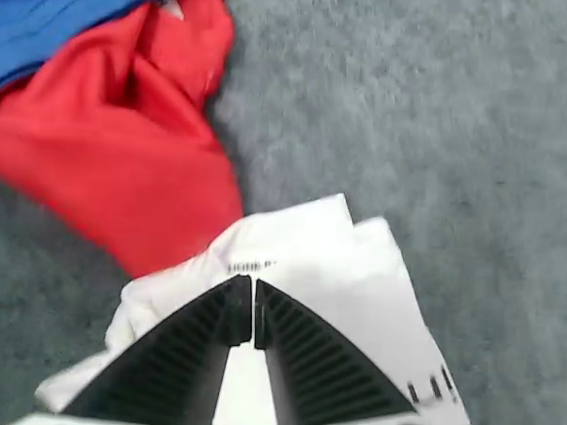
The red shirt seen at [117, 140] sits 15 cm from the camera.
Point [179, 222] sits 17 cm from the camera.
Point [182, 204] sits 16 cm from the camera.
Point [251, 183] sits 19 cm from the camera.
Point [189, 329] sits 11 cm from the camera.
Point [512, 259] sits 21 cm from the camera.
